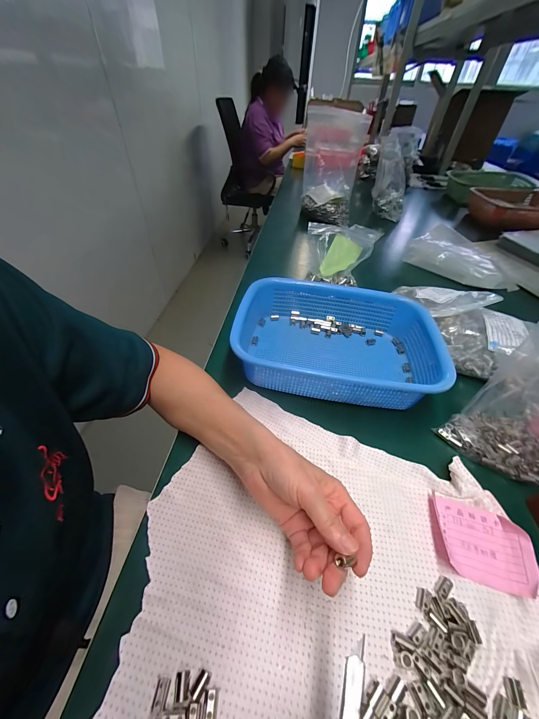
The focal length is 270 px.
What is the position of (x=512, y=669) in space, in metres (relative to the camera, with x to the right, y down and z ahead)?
(0.187, 0.238, 0.208)

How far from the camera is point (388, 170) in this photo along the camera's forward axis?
868 mm

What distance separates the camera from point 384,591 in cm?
23.8

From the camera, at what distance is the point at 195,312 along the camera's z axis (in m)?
2.63

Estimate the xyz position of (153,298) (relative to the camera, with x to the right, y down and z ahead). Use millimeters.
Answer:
(-1093, -571, 2547)

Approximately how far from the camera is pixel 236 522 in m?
0.27

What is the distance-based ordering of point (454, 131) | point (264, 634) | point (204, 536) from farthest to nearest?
1. point (454, 131)
2. point (204, 536)
3. point (264, 634)

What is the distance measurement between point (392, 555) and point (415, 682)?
0.257 ft

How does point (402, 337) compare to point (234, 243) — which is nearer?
point (402, 337)

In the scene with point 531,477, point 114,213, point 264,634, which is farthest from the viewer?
point 114,213

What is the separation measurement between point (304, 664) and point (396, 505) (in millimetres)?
157

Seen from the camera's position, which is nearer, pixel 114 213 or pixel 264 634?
pixel 264 634

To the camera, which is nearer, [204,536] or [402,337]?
[204,536]

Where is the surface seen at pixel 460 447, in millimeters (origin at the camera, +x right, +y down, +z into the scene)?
(240, 110, 340)

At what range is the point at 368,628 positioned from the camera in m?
0.22

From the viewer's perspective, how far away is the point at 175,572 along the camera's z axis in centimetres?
23.8

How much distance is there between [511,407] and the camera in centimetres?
39.1

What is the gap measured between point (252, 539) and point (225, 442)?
9.3 cm

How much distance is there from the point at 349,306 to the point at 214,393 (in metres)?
0.29

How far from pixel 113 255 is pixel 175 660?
2.74m

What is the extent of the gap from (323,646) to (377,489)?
5.59 inches

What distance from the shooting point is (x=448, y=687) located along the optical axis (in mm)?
198

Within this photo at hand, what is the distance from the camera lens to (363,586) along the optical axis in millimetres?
240
